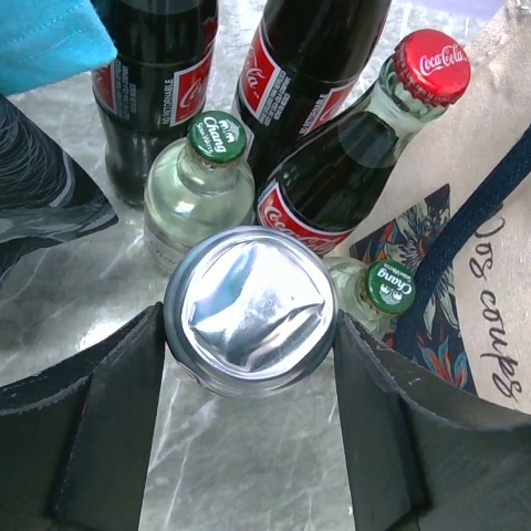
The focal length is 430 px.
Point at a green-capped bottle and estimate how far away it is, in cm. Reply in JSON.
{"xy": [199, 193], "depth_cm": 22.9}
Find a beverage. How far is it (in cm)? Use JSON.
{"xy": [151, 93], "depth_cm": 21.2}
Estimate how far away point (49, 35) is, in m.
0.128
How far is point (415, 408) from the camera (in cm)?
6.8
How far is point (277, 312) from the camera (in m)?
0.131
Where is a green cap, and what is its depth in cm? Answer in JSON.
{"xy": [217, 135], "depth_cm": 20.0}
